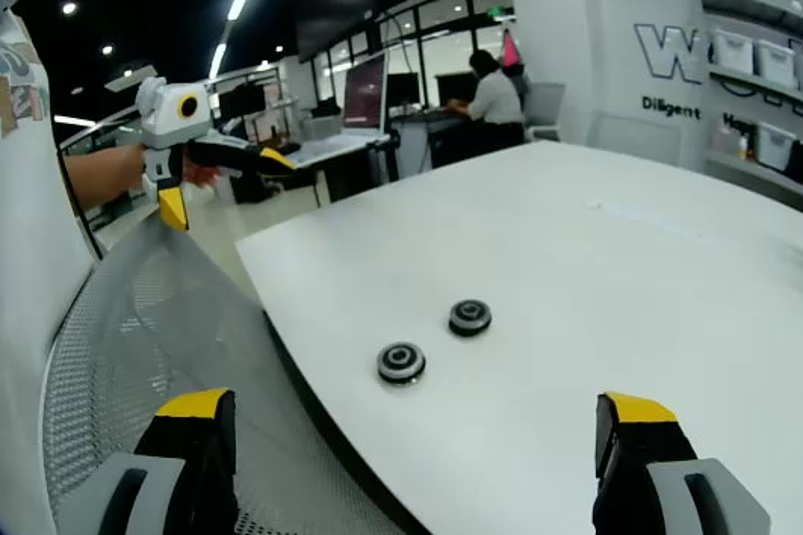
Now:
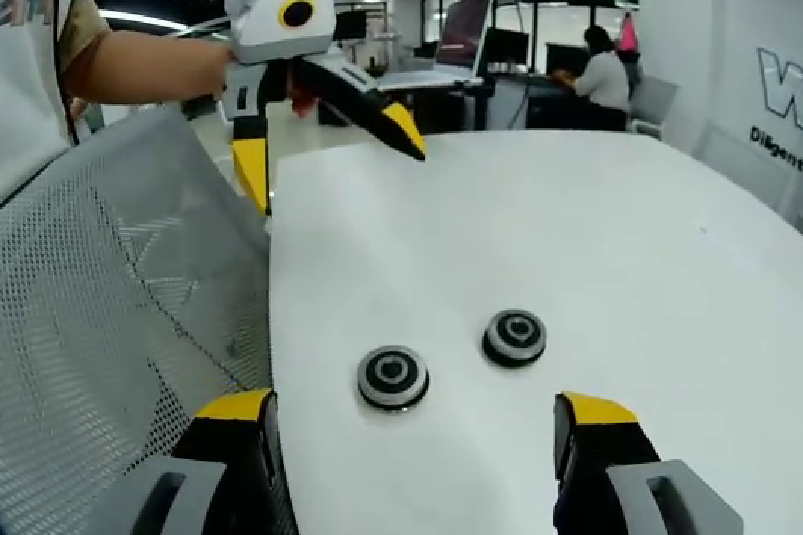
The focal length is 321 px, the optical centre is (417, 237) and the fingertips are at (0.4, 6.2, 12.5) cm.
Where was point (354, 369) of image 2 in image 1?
[374, 362]
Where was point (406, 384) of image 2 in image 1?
[410, 362]
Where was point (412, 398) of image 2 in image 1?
[416, 370]
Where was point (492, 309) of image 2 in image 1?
[448, 303]
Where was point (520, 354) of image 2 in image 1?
[476, 324]
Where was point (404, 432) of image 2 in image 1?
[421, 398]
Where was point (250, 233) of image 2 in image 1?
[246, 299]
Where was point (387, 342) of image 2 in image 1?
[390, 341]
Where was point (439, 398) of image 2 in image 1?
[435, 368]
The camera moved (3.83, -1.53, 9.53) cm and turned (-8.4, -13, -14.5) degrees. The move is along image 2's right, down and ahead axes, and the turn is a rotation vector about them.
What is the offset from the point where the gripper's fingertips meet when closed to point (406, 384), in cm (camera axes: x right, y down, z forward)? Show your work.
Same point in image 1: (410, 362)
Lens distortion: small
Corrected for the turn = (410, 362) rotated by (8.4, 13, 14.5) degrees = (457, 315)
Shift in y = 315 - 384 = -69 px
Pixels from centre = 315 - 237 = 78 px
Depth = (focal length * move down - pixels from centre * move ahead) / shift = (321 * (-1.53) - 78 * 9.53) / (-69) = (-491.13 - 743.34) / (-69) = -1234.47 / (-69) = 17.9 cm
Right of the camera: about -0.7 cm
Down from the camera: about 8.8 cm
From the fingertips = (right, down, depth) - fingertips = (-0.7, 8.8, 17.9) - (0.4, 6.2, 12.5) = (-1.1, 2.6, 5.4) cm
Between the fingers? no
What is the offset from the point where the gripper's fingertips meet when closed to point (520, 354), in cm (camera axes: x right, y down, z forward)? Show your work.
Same point in image 1: (476, 324)
Lens distortion: too large to triangulate
Depth: about 19.1 cm
Right of the camera: about 6.7 cm
Down from the camera: about 7.6 cm
From the fingertips = (right, down, depth) - fingertips = (6.7, 7.6, 19.1) - (0.4, 6.2, 12.5) = (6.3, 1.4, 6.6) cm
Between the fingers? no
